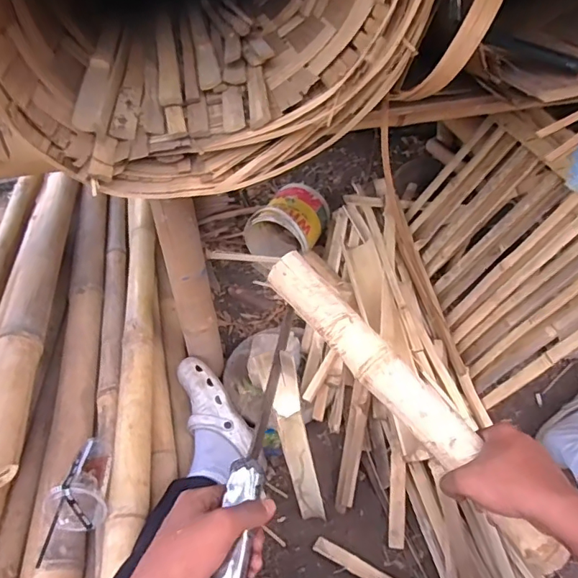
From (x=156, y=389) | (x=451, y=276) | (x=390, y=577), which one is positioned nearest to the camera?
(x=390, y=577)

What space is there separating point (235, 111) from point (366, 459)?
70.3cm

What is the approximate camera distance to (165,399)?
3.243ft

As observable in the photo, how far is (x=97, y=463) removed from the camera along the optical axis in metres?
0.793

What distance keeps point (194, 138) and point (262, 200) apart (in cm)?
106.9

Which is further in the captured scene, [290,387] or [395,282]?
[395,282]

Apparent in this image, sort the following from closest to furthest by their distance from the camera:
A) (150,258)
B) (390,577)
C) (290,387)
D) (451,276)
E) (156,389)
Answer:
(290,387)
(390,577)
(156,389)
(451,276)
(150,258)

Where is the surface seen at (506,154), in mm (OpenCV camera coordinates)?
(448, -276, 1015)

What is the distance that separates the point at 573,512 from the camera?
1.309 feet

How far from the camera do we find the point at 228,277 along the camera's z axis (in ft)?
4.487

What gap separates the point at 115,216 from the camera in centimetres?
130.8

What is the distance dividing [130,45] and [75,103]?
0.281 meters

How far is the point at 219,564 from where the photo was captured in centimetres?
38.2

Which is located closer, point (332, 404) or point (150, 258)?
point (332, 404)

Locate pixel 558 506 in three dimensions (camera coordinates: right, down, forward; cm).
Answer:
(22.2, 17.9, 40.5)

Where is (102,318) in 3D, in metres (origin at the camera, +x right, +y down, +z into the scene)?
(-0.413, 0.066, 1.089)

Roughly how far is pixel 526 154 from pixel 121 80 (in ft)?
2.476

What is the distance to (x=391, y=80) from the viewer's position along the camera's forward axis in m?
0.520

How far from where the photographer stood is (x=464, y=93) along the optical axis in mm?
664

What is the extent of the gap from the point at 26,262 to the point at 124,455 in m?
0.469

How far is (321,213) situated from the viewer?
1346 mm

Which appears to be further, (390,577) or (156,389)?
(156,389)

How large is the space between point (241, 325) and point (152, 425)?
39.0 cm
